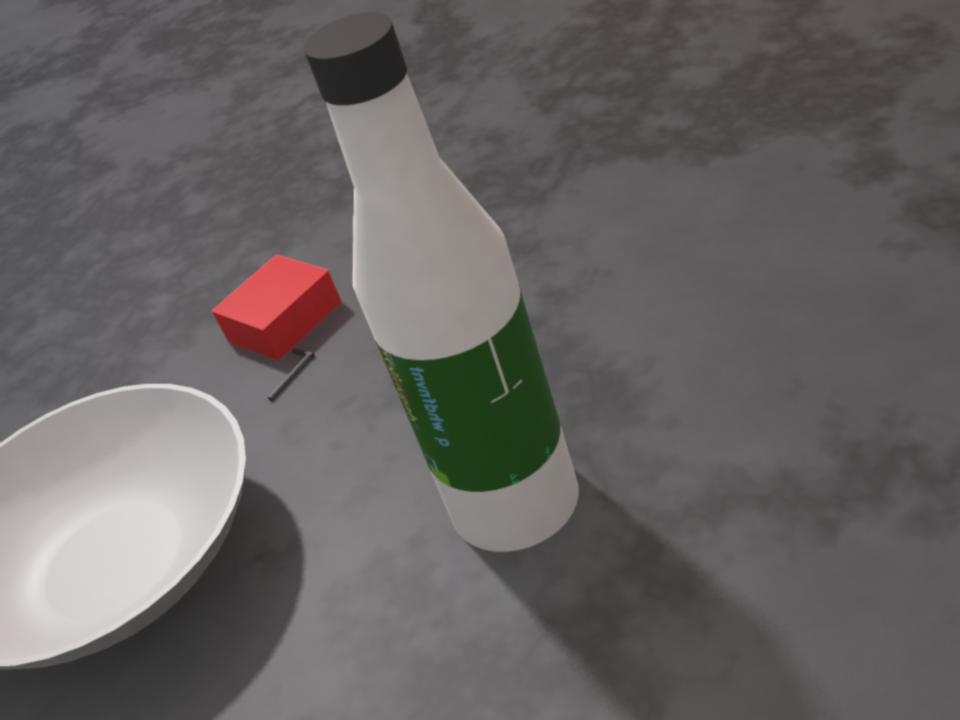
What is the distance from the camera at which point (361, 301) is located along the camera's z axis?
411mm

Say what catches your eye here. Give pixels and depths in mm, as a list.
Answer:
- block (277, 307): 626 mm
- bowl (110, 517): 562 mm

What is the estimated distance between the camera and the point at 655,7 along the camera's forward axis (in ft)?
2.737

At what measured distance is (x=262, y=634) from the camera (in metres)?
0.486

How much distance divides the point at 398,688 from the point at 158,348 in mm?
307

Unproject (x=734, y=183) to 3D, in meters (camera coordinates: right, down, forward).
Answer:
(0.147, -0.102, 0.643)

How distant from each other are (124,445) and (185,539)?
0.074m

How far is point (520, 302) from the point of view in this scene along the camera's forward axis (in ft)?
1.397

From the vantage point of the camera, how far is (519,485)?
46.0 cm

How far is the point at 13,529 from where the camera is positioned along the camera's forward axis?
21.97 inches

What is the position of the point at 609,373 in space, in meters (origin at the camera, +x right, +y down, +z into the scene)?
(0.064, 0.007, 0.552)

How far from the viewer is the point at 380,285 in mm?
398

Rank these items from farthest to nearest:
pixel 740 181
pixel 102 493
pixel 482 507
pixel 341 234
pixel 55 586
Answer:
pixel 341 234 > pixel 740 181 > pixel 102 493 > pixel 55 586 > pixel 482 507

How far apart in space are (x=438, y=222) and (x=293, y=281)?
10.65 inches

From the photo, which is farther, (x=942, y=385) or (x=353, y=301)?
(x=353, y=301)

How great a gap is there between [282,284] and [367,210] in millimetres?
265

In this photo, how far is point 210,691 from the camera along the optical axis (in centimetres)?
47.0

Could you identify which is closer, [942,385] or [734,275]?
[942,385]
